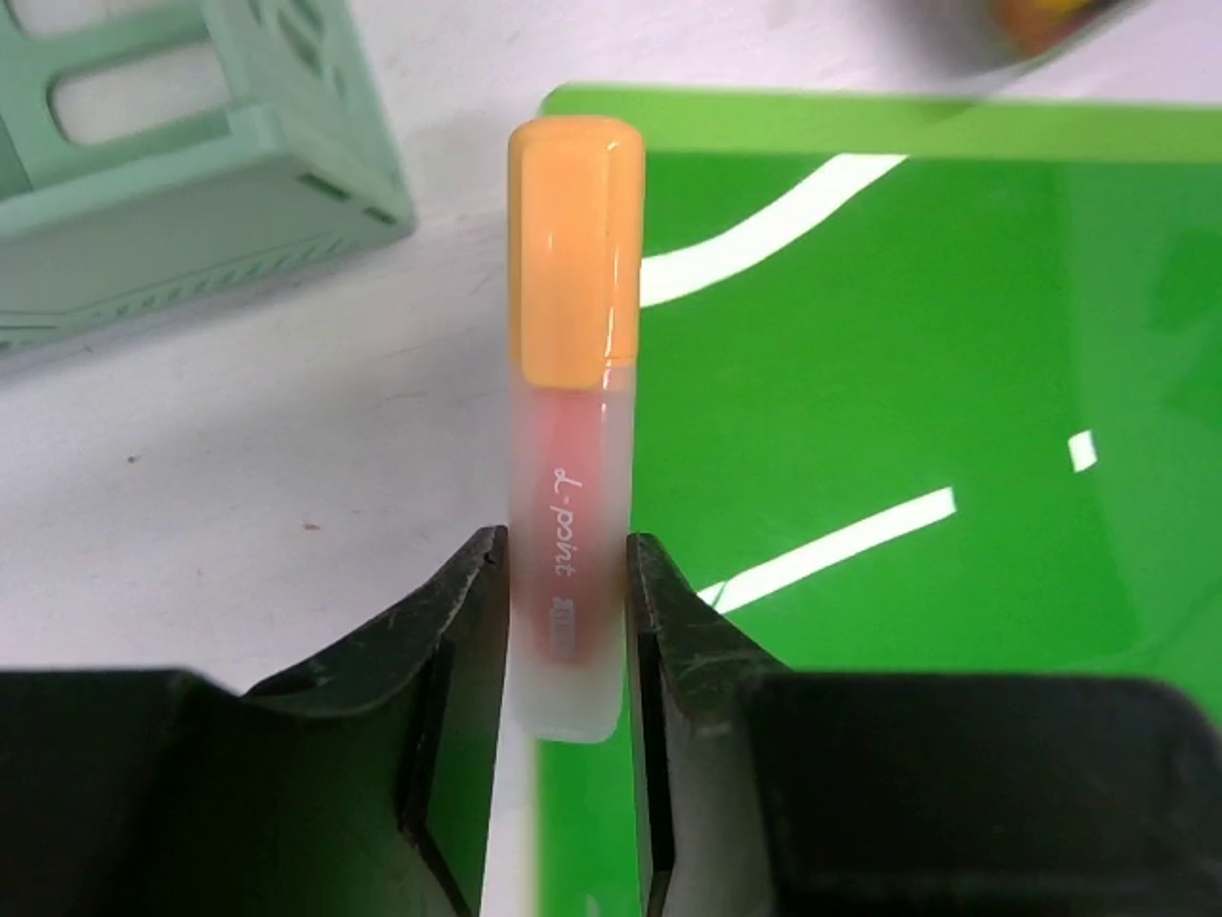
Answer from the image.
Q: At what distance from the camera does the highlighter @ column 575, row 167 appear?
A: Close to 12.4 centimetres.
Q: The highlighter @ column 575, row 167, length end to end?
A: 11.6 centimetres.
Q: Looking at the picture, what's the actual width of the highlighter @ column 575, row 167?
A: Close to 2.2 centimetres.
